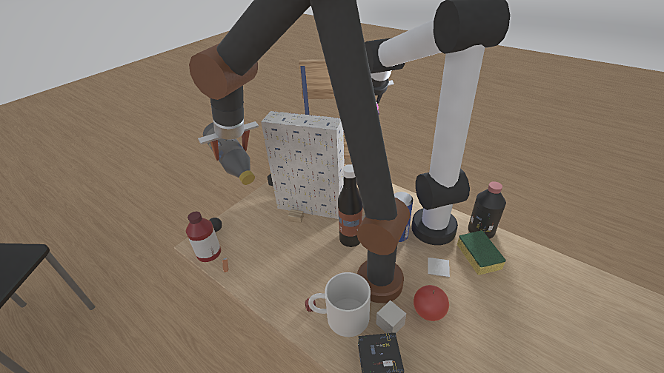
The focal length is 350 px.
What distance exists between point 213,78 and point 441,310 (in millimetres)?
611

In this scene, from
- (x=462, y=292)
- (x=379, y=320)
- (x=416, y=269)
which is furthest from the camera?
(x=416, y=269)

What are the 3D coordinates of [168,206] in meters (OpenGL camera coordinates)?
(-1.112, -0.139, -2.409)

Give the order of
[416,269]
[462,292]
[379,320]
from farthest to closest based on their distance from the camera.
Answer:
[416,269]
[462,292]
[379,320]

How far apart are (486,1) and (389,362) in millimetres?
654

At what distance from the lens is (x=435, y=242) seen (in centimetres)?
89.7

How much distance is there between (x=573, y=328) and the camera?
0.722 meters

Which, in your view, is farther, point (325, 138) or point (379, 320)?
point (325, 138)

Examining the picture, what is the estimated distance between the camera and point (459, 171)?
0.837m

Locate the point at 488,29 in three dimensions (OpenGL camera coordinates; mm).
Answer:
(266, 266, -601)

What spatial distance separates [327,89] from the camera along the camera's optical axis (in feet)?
7.137

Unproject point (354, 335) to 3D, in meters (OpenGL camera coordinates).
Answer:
(0.047, -0.308, -0.729)

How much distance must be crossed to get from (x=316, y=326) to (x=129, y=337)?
1387 millimetres

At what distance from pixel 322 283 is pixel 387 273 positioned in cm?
16.8

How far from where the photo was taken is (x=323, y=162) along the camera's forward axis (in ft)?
2.902

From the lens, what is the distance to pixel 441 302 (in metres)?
0.714

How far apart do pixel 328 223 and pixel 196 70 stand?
21.07 inches

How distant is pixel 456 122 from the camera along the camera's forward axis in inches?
28.14

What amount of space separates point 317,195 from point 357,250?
0.184 m

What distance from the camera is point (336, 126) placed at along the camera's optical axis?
0.827 m

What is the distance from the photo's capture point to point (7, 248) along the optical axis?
1.542m
